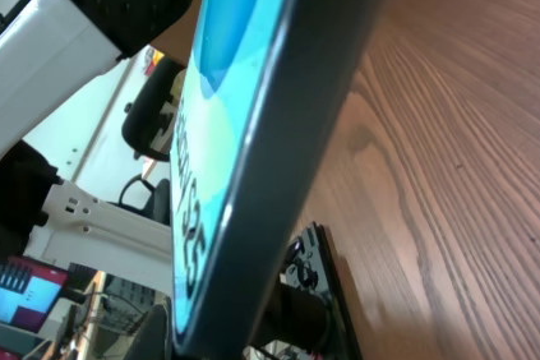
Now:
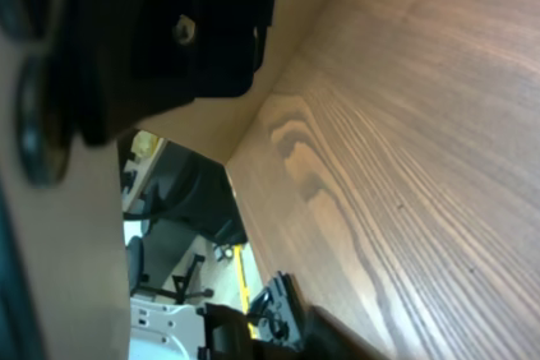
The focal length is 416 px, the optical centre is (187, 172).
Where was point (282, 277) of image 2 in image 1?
[316, 228]
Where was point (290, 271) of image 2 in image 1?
[325, 223]
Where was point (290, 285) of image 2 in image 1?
[323, 237]
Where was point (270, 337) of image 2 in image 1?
[297, 284]
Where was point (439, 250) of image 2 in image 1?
[498, 215]
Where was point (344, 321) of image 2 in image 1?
[377, 277]
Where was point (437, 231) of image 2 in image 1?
[498, 195]
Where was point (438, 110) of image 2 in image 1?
[523, 64]
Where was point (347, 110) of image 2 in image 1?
[413, 60]
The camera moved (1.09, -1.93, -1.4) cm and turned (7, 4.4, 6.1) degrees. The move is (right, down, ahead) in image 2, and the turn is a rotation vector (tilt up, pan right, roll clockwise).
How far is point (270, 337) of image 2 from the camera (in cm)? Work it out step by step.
In image 1: (297, 284)
Lens distortion: small
With the camera's turn undone = (297, 284) rotated by (-7, -4.4, -6.1) degrees = (281, 327)
Disparity in x = 281 - 270 = 11 px
Pixels from centre = 281 - 187 = 94 px
Depth = (focal length * move right - pixels from centre * move ahead) / disparity = (416 * 1.09 - 94 * (-1.4)) / 11 = (453.44 - (-131.6)) / 11 = 585.04 / 11 = 53.2 cm
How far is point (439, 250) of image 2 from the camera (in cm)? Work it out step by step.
In image 1: (498, 215)
Lens distortion: small
With the camera's turn undone = (498, 215) rotated by (-7, -4.4, -6.1) degrees = (460, 233)
Disparity in x = 460 - 439 = 21 px
Pixels from centre = 460 - 187 = 273 px
Depth = (focal length * move right - pixels from centre * move ahead) / disparity = (416 * 1.09 - 273 * (-1.4)) / 21 = (453.44 - (-382.2)) / 21 = 835.64 / 21 = 39.8 cm
